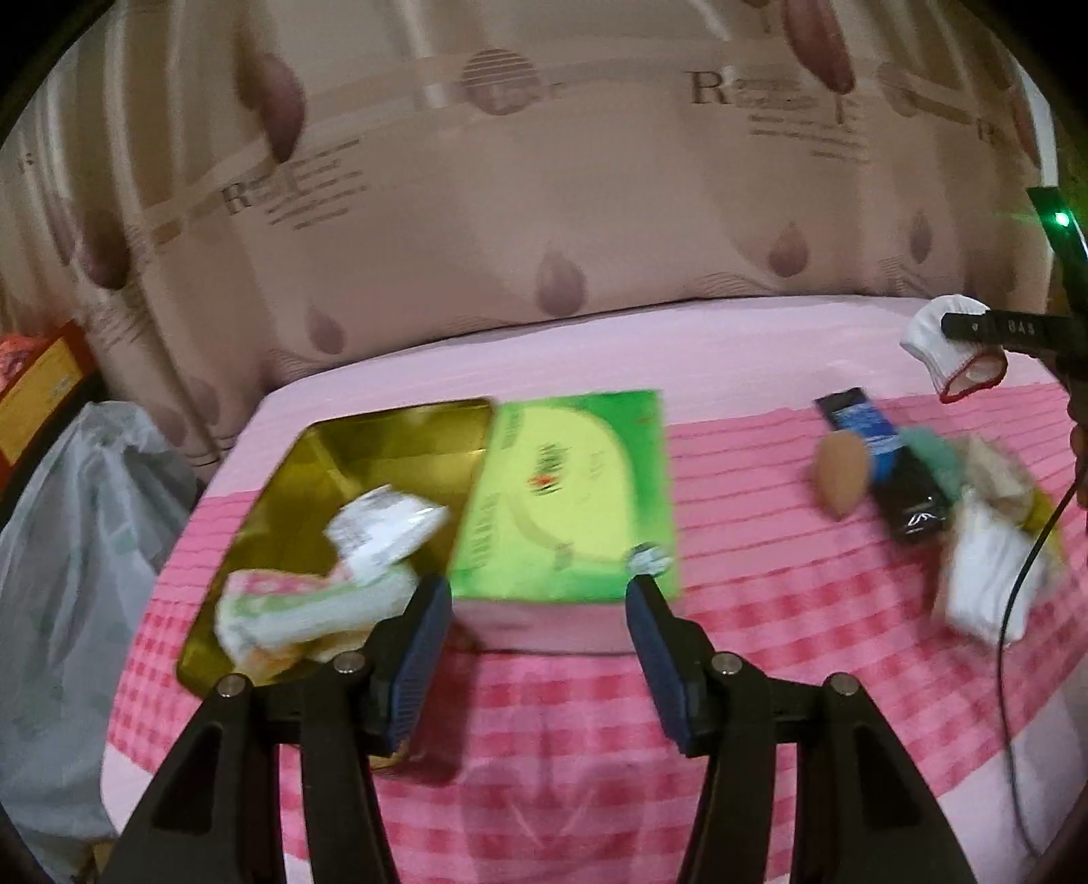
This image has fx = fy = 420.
<question>Which direction, as seen by the camera, would carry the green tin lid located at x=578, y=489 toward the tan sponge located at x=842, y=475 rather than away from it: right or left?</question>
<answer>right</answer>
<question>When grasped by the same hand, would the tan sponge located at x=842, y=475 stick out less far from the fingers than the green tin lid located at x=578, y=489?</question>
<answer>yes</answer>
<question>Seen from the camera, does reaching the tan sponge located at x=842, y=475 from its right put the hand between the green tin lid located at x=578, y=489 and the tan sponge located at x=842, y=475?</question>
<answer>no</answer>
<question>Turning the camera which way, left or right, would succeed in moving the dark packet located at x=884, y=469 toward the centre of the frame?</question>
<answer>right</answer>
<question>If this image were projected onto a see-through screen, is the dark packet located at x=884, y=469 on the right or left for viewers behind the screen?</question>
<answer>left</answer>
